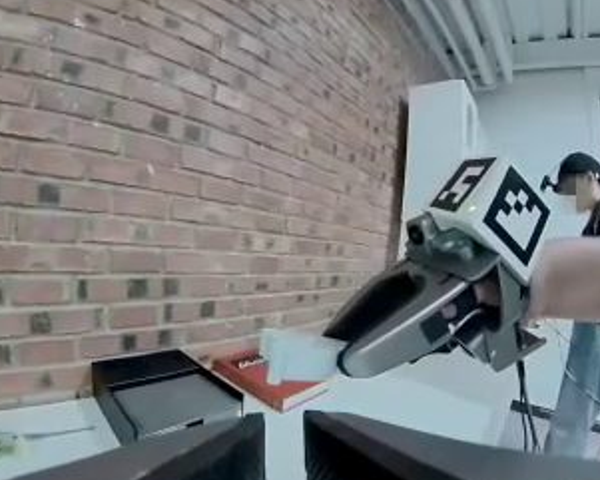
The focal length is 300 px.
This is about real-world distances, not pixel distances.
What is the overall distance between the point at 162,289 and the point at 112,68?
477mm

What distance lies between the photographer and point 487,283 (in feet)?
0.617

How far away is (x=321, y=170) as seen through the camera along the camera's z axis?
3.307ft

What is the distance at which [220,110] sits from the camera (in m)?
0.694

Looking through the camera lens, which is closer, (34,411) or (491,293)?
(491,293)

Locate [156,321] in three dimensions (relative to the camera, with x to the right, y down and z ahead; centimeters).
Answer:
(-31.7, 18.0, 60.6)

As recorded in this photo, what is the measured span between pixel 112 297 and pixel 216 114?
1.582 ft

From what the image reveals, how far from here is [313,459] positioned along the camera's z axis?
0.315 feet

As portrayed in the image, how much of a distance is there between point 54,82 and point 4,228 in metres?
0.277

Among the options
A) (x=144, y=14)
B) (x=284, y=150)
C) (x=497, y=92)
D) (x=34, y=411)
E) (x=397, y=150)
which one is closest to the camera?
(x=34, y=411)

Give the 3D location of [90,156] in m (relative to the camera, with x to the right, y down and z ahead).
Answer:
(-0.390, -0.164, 0.483)

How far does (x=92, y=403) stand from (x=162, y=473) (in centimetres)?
61.7

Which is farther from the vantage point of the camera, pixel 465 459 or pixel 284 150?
pixel 284 150

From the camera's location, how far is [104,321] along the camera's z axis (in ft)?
1.701

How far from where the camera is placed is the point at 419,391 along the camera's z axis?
2.363 ft

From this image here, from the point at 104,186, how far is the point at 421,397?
2.866ft

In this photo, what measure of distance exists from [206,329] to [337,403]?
0.364m

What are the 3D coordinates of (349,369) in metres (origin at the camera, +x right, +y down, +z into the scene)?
(0.034, 0.086, 0.190)

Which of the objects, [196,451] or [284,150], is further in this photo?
[284,150]

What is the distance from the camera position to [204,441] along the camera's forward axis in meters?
0.077

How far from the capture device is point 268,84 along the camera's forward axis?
2.628ft

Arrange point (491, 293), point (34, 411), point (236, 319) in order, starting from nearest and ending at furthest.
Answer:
point (491, 293)
point (34, 411)
point (236, 319)

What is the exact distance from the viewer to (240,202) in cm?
76.0
